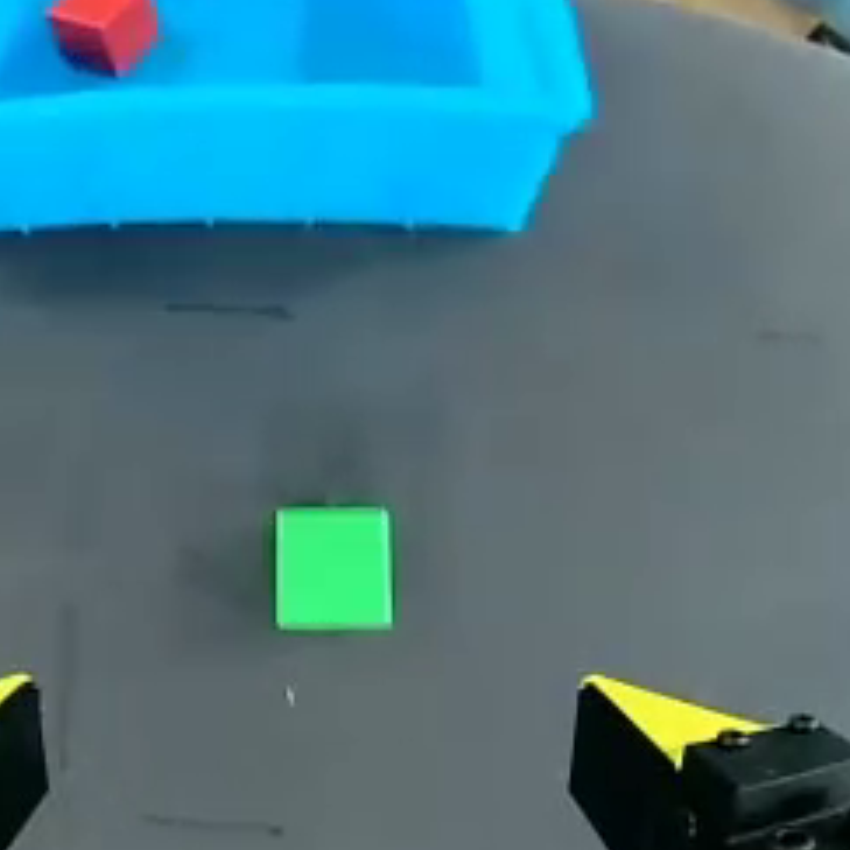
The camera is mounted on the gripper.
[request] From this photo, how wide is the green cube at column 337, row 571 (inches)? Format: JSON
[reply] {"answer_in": 1.2}
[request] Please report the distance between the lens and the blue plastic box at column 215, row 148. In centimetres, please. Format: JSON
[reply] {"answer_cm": 20.2}
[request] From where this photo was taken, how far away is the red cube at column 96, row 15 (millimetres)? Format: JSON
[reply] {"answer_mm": 234}
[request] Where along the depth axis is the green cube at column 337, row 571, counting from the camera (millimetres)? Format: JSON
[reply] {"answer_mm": 184}
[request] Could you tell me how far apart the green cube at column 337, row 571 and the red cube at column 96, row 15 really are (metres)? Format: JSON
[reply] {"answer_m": 0.217}
